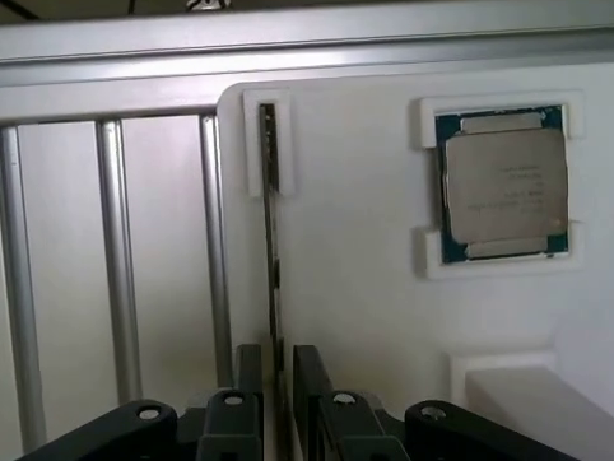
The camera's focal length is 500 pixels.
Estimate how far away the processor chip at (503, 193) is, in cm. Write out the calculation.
Actual size ≈ 5.1 cm
Edges: (498, 111), (507, 256)
Apparent size = sqrt((507 - 498)^2 + (256 - 111)^2) = 145 px
Distance = focal length * actual size / apparent size = 500 * 5.1 / 145 = 17.6 cm
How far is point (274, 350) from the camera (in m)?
0.184
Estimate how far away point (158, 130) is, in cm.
18.9
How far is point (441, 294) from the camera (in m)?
0.186
